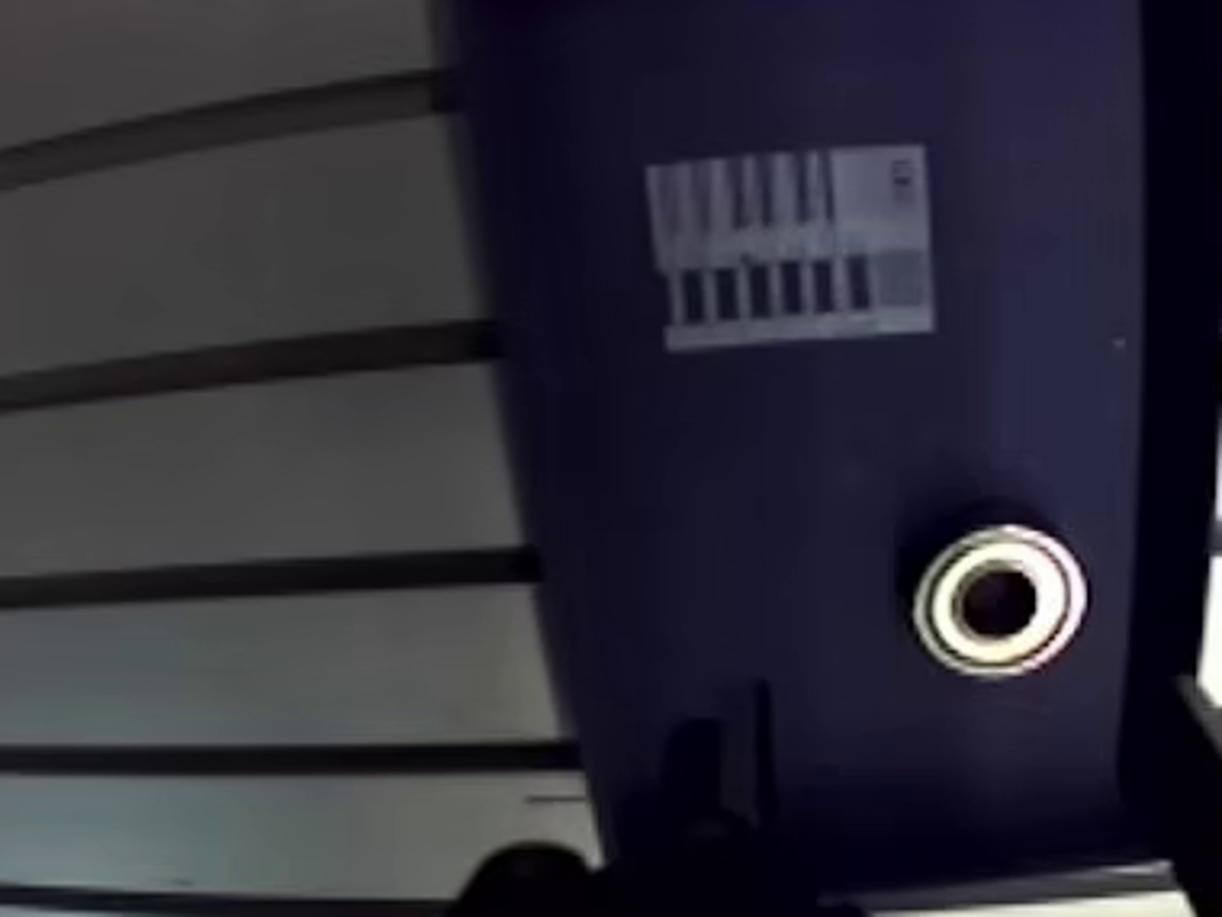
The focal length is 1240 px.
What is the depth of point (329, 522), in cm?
25.3
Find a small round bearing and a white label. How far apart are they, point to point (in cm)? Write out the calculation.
Small round bearing: at (998, 596), depth ≈ 25.2 cm
White label: at (789, 249), depth ≈ 21.9 cm
Difference in the image plane ≈ 7.7 cm
Depth difference = 25.2 - 21.9 = 3.3 cm
Distance = sqrt(difference in the image plane^2 + depth difference^2) = sqrt(7.7^2 + 3.3^2) = 8.4 cm
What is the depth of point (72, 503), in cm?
25.0
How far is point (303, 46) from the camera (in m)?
0.205
